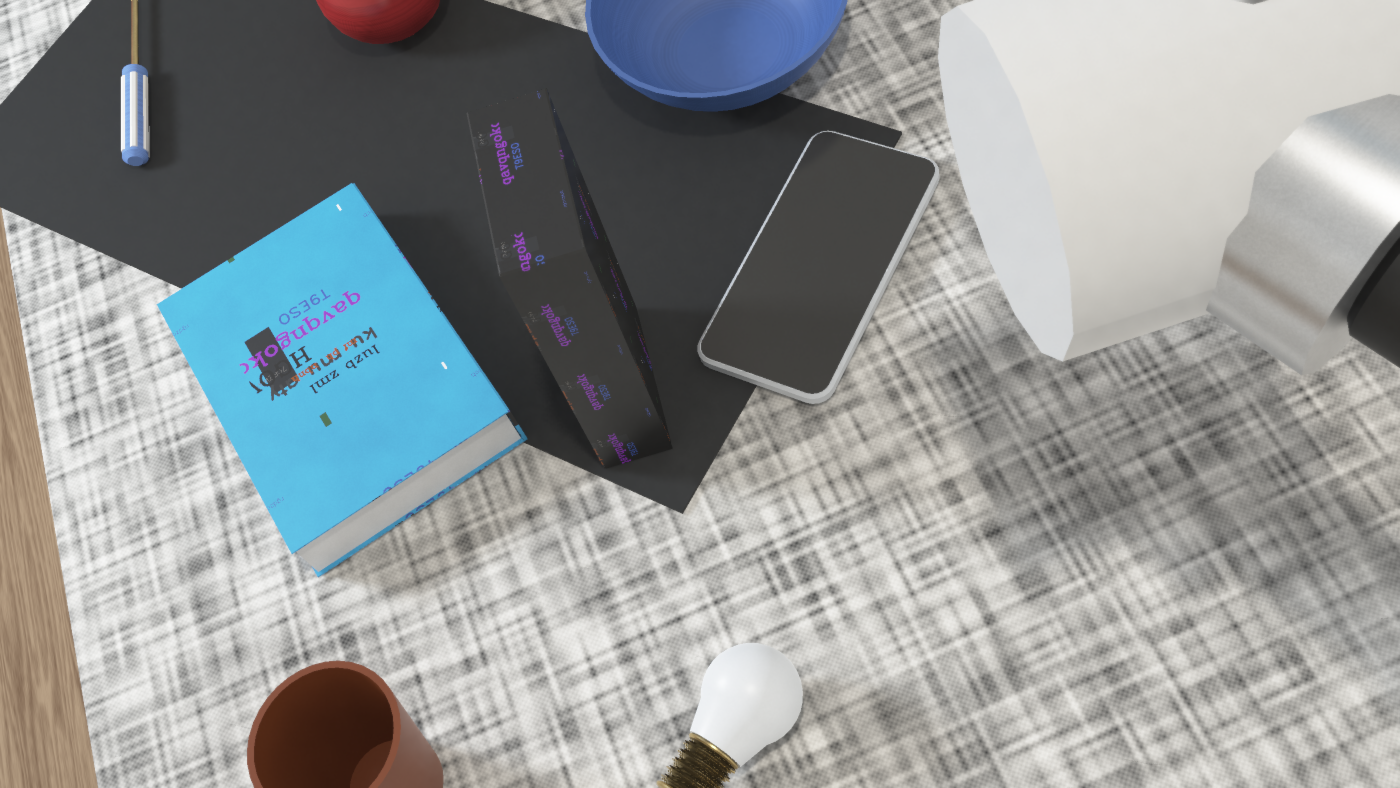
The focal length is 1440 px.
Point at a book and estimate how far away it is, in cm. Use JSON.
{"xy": [338, 379], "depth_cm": 72.1}
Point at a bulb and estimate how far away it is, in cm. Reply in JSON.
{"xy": [737, 715], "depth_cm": 59.9}
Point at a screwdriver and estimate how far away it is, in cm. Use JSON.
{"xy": [135, 102], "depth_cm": 86.3}
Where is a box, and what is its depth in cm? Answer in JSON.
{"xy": [566, 276], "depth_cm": 56.5}
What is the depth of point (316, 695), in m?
0.610
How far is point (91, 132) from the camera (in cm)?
87.9
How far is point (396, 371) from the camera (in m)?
0.717
